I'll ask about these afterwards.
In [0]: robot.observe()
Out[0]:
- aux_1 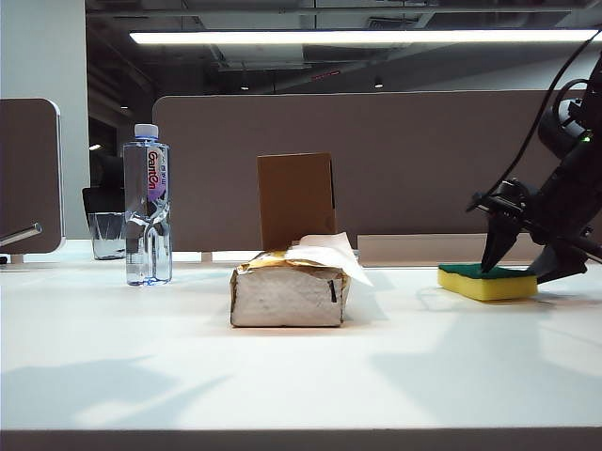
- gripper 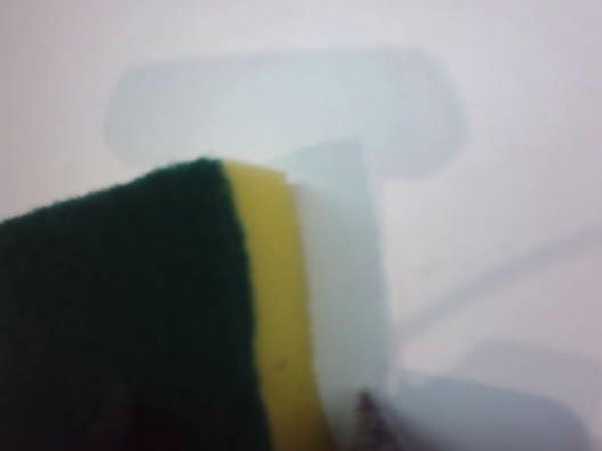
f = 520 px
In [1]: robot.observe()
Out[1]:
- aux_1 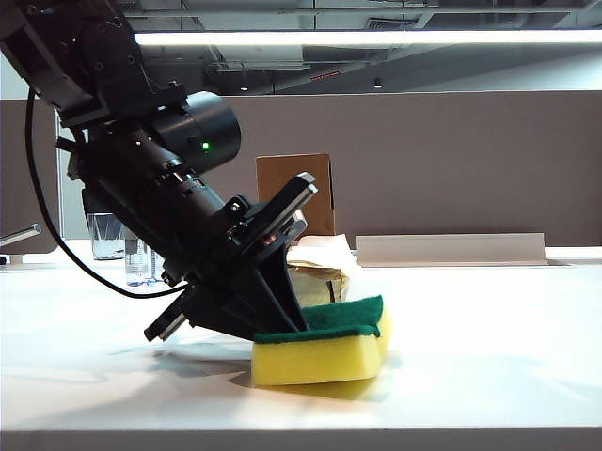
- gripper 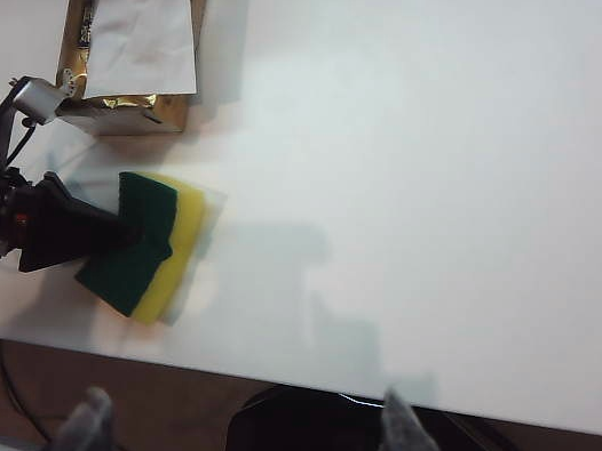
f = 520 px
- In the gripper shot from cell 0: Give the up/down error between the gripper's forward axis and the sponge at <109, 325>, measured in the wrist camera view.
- Move 1.4 centimeters up.
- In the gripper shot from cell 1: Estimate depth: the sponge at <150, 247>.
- About 38.2 centimeters from the camera.
